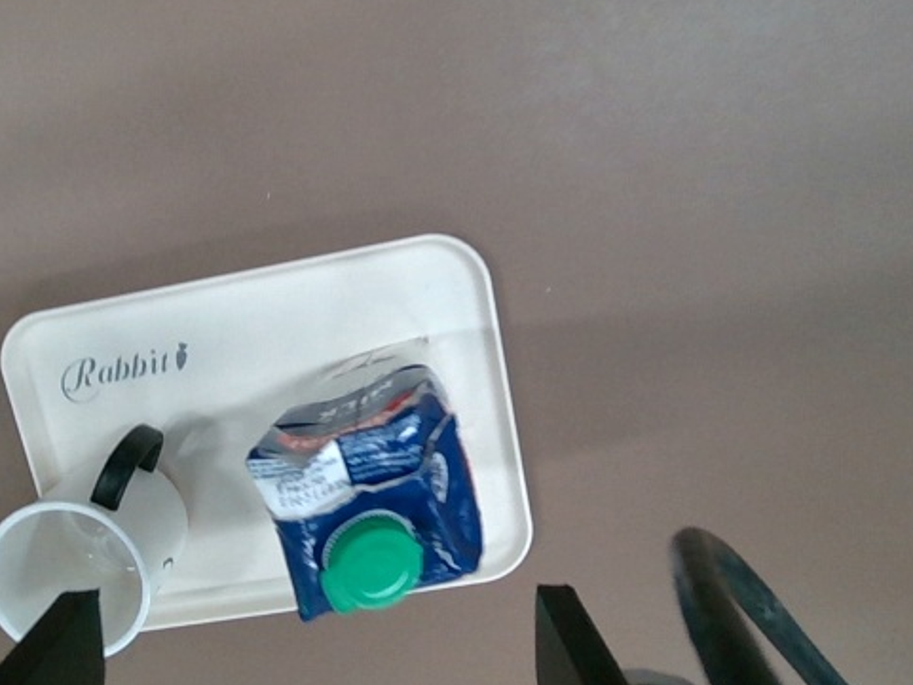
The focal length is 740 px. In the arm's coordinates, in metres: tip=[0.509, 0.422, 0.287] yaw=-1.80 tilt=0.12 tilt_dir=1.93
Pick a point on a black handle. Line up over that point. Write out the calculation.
Black handle: at (141, 443)
Where the gripper would land: (360, 453)
Error right in the image ≈ -0.139 m
Error up in the image ≈ -0.047 m
Image right, in the arm's axes = (cos(yaw), sin(yaw)) = (cos(-1.80), sin(-1.80)) = (-0.227, -0.974)
Image up, in the arm's axes = (-sin(yaw), cos(yaw)) = (0.974, -0.227)
Move = error right × image right + error up × image up = -0.139 × (-0.227, -0.974) + (-0.047) × (0.974, -0.227) = (-0.014, 0.146) m
Target = tip + move = (0.509, 0.422) + (-0.014, 0.146) = (0.495, 0.568) m
Length of the move = √((-0.014)² + 0.146²) = 0.147 m
Already lined up (within 0.02 m)? 0.147 ≥ 0.02, so no
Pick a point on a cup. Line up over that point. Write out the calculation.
Cup: at (65, 555)
Where the gripper would land: (360, 453)
Error right in the image ≈ -0.206 m
Error up in the image ≈ -0.131 m
Image right, in the arm's axes = (cos(yaw), sin(yaw)) = (cos(-1.80), sin(-1.80)) = (-0.227, -0.974)
Image up, in the arm's axes = (-sin(yaw), cos(yaw)) = (0.974, -0.227)
Move = error right × image right + error up × image up = -0.206 × (-0.227, -0.974) + (-0.131) × (0.974, -0.227) = (-0.081, 0.230) m
Target = tip + move = (0.509, 0.422) + (-0.081, 0.230) = (0.428, 0.652) m
Length of the move = √((-0.081)² + 0.230²) = 0.244 m
Already lined up (within 0.02 m)? 0.244 ≥ 0.02, so no
